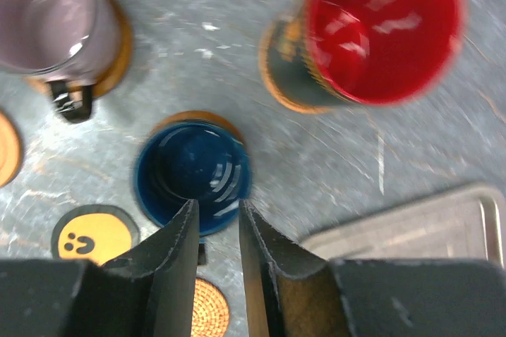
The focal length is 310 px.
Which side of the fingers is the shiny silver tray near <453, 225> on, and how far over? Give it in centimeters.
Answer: 27.4 cm right
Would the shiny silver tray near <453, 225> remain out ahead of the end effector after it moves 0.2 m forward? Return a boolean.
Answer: False
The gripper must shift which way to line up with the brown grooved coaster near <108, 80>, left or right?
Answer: Left
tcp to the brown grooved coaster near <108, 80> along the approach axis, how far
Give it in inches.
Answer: 6.2 in
